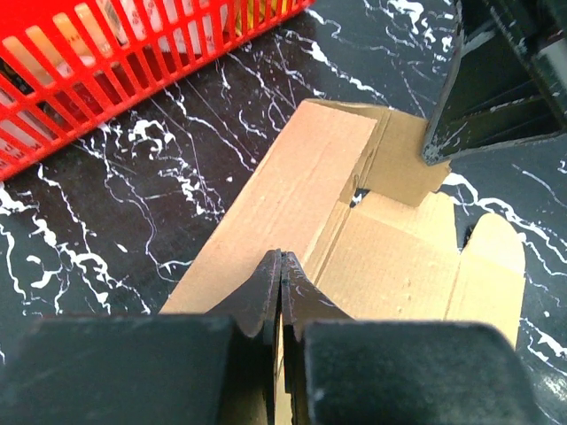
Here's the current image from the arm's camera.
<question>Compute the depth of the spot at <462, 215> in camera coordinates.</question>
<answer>Approx. 280 mm.</answer>
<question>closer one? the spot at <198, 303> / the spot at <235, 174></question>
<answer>The spot at <198, 303>.</answer>
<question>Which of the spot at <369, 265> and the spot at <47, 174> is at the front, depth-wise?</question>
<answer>The spot at <369, 265>.</answer>
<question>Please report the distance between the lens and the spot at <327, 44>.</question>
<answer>Approx. 359 mm.</answer>
